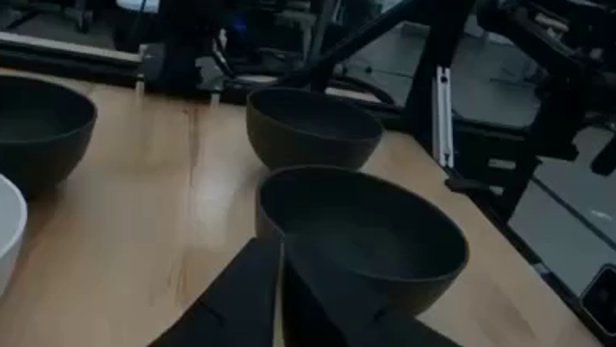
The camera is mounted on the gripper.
the surface at (554, 207) depth (from camera): 306.4cm
the surface at (141, 69) vs the surface at (357, 123) nearer camera: the surface at (357, 123)
the surface at (106, 160) depth from viewpoint: 50.8cm
distance camera to the surface at (440, 64): 77.3cm
camera depth of the surface at (604, 255): 263.8cm
the surface at (490, 291) camera distance: 47.8cm
